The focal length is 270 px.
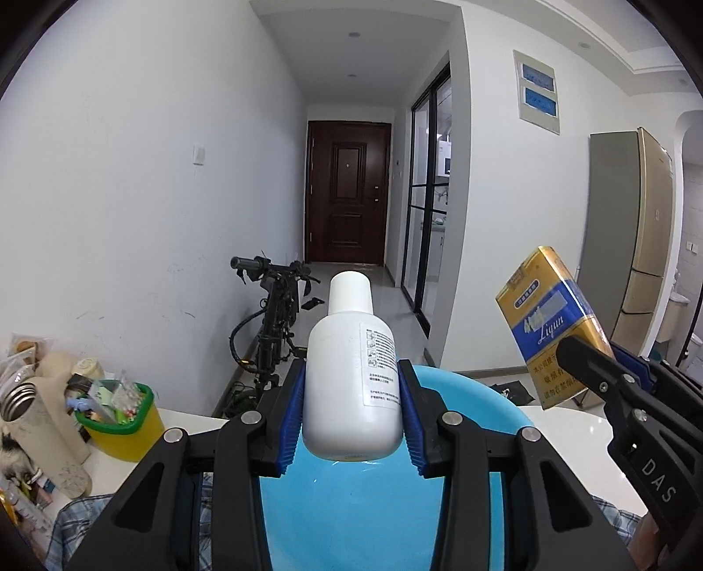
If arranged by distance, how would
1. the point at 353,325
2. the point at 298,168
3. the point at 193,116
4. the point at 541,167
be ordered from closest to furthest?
1. the point at 353,325
2. the point at 193,116
3. the point at 541,167
4. the point at 298,168

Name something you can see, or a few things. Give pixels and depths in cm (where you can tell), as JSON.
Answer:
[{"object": "pack", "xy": [549, 325], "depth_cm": 12.2}, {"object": "bicycle", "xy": [277, 325]}, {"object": "blue basin", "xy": [395, 505], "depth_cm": 25.2}, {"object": "checked cloth", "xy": [70, 523]}, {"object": "steel flask", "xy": [40, 426]}, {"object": "white bottle", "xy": [352, 374], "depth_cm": 9.3}]

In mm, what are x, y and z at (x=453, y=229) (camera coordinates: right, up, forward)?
(583, 388, 1436)

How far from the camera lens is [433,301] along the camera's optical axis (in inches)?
96.89

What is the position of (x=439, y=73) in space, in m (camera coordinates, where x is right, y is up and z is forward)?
(0.678, 1.725, 1.468)

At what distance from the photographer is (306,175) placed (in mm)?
3601

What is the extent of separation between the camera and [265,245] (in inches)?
81.28

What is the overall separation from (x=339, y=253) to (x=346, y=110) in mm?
2201

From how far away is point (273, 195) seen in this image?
2152mm

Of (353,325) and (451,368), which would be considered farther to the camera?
(451,368)

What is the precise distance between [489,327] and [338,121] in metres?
3.418

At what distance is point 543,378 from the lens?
0.413 ft

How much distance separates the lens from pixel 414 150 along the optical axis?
2.566 metres

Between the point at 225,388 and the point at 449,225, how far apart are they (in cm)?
159.7

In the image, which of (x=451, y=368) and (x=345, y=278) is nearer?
(x=345, y=278)

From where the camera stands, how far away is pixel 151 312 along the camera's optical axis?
734mm

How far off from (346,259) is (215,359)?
305.5cm

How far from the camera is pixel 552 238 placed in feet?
4.181
